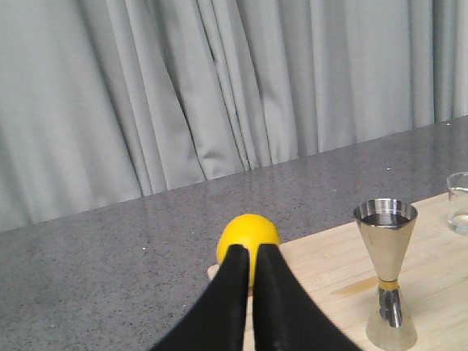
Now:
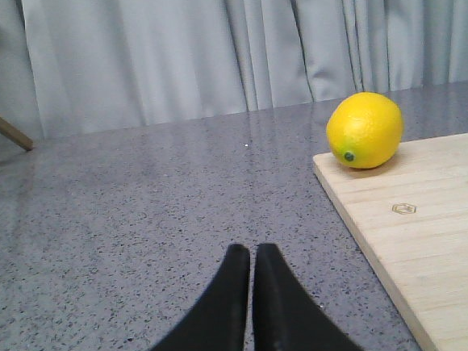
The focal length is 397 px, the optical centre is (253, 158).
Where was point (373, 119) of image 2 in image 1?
[254, 247]
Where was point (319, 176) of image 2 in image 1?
hidden
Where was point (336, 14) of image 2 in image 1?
[217, 104]
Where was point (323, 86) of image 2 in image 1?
[214, 165]
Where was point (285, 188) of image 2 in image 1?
[184, 307]
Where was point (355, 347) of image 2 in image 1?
on the gripper
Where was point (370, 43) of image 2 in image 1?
[251, 125]
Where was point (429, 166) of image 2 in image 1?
[303, 275]
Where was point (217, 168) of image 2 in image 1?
[116, 285]
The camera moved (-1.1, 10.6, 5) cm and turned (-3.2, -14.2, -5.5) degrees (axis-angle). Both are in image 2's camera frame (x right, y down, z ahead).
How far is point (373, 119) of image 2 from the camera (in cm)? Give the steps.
Match in image 1: (254, 247)
Lens distortion: small
With the camera's turn undone = (254, 247) rotated by (3.2, 14.2, 5.5) degrees = (346, 231)
Disparity in y = 231 − 119 = 112 px
Pixels from centre = 231 − 158 = 73 px
Depth = (focal length × move down − pixels from centre × move ahead) ÷ disparity = (397 × 10.6 − 73 × 5) ÷ 112 = (4208.2 − 365) ÷ 112 = 3843.2 ÷ 112 = 34.3 cm
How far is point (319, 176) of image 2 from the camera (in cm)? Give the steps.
Match in image 1: hidden, so can't triangulate
Estimated depth ≈ 39.9 cm
